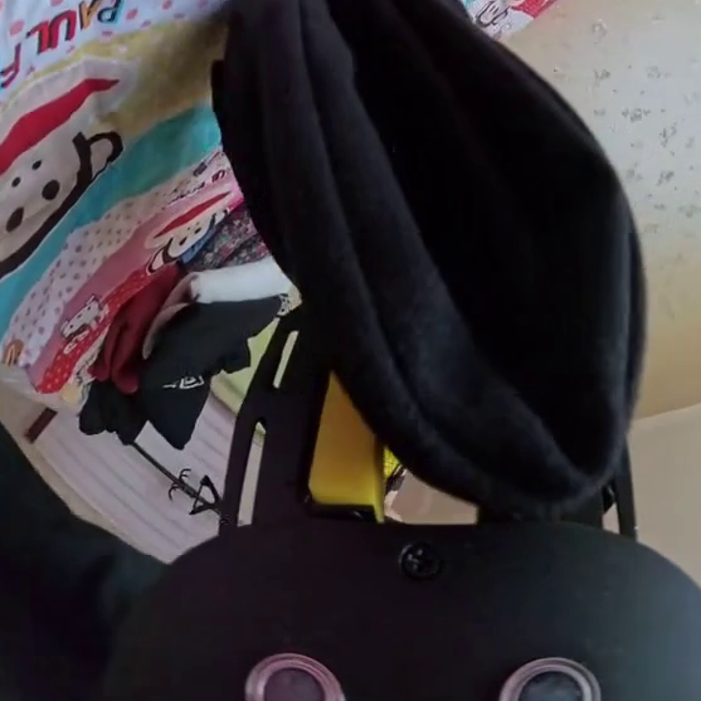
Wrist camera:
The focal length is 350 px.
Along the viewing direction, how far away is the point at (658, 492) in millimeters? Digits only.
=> 1702
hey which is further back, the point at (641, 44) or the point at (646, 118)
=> point at (646, 118)
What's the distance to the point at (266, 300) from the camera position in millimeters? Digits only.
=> 977
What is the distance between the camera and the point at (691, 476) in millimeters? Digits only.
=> 1561
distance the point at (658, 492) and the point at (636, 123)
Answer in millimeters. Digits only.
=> 2322
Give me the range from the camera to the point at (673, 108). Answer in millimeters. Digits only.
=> 888
